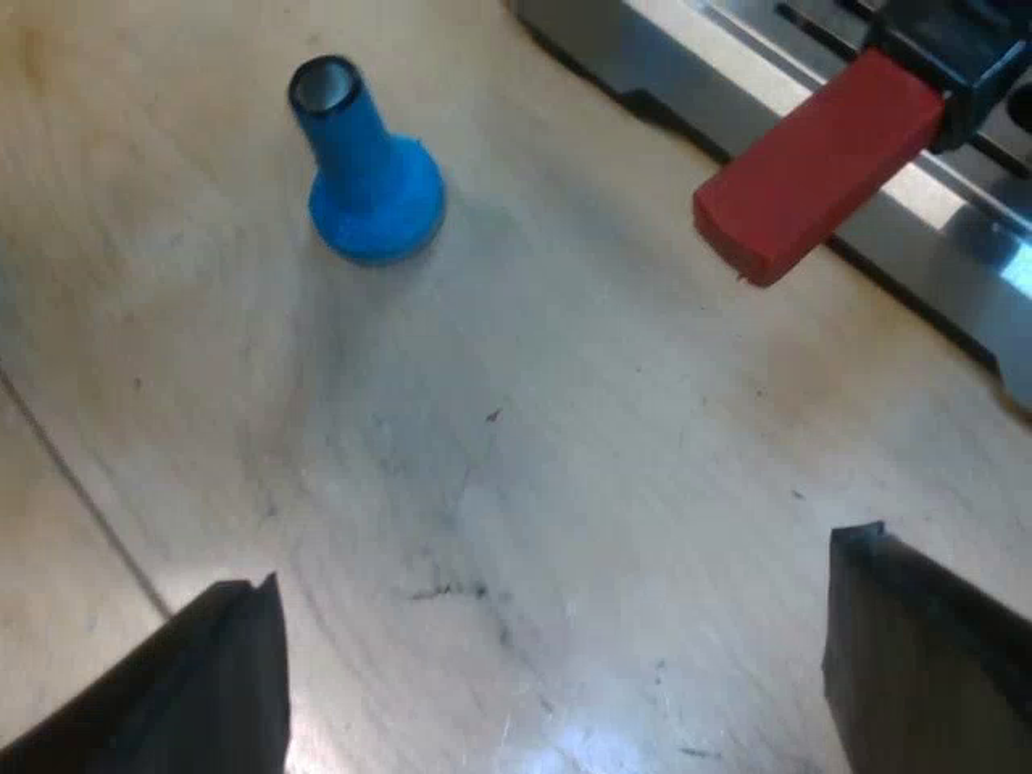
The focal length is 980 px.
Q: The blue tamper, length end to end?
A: 7.2 cm
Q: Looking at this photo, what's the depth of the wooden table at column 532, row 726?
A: 30.1 cm
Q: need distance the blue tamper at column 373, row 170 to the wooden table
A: 19.1 cm
